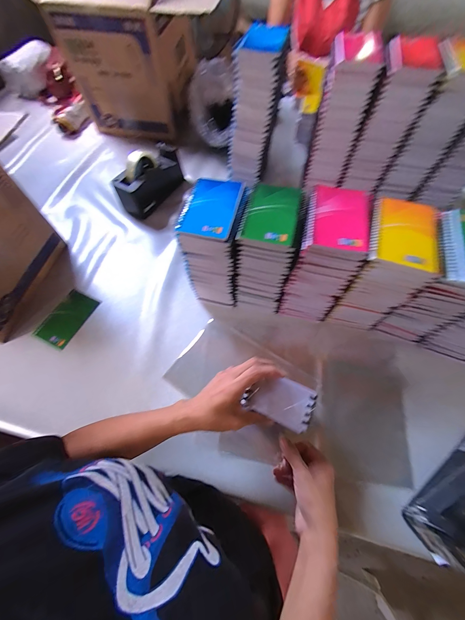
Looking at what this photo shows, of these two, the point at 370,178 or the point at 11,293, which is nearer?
the point at 11,293

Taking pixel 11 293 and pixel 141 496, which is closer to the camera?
pixel 141 496

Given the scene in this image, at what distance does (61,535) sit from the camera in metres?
0.183

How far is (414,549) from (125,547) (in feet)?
1.365

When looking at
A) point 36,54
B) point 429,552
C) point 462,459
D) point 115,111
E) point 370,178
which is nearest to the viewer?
point 429,552

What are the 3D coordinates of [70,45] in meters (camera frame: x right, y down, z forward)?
(-0.415, -0.677, 0.648)

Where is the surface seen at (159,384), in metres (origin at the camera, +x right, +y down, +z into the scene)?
(-0.142, 0.147, 0.492)

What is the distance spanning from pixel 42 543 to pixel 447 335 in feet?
2.027

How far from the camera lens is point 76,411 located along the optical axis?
1.515 feet

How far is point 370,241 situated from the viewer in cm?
36.9

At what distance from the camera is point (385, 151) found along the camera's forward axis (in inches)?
23.01

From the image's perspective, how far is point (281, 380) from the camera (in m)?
0.351

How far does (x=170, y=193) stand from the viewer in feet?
2.309

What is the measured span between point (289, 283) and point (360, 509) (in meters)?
0.368

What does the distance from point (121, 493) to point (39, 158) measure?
954 mm

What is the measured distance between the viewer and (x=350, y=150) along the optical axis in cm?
60.2

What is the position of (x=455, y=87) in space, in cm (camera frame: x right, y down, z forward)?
(40.7, -40.6, 46.6)

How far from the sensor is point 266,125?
0.592 m

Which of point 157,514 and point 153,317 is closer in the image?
point 157,514

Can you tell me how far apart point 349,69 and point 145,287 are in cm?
59.1

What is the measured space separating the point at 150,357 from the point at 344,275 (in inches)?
15.40

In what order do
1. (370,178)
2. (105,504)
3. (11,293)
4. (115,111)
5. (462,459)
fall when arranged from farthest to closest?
(115,111) > (370,178) > (11,293) > (462,459) > (105,504)

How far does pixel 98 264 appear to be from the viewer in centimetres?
61.4
